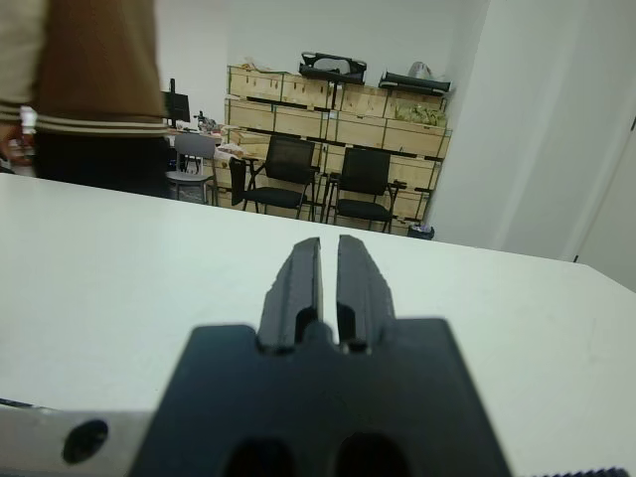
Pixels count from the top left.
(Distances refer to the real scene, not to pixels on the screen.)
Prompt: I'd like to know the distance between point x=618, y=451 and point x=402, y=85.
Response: Close to 2.98 meters.

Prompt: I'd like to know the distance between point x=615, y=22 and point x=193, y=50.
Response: Close to 3.66 meters.

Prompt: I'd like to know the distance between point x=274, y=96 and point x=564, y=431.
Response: Close to 3.03 meters.

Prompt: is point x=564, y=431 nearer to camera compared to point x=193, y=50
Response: yes

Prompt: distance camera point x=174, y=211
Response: Roughly 0.63 meters.

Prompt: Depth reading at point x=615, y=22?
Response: Roughly 1.95 meters from the viewpoint.

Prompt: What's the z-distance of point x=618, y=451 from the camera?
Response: About 0.20 meters from the camera.

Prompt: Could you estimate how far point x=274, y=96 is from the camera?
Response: The camera is 2.71 meters from point x=274, y=96.

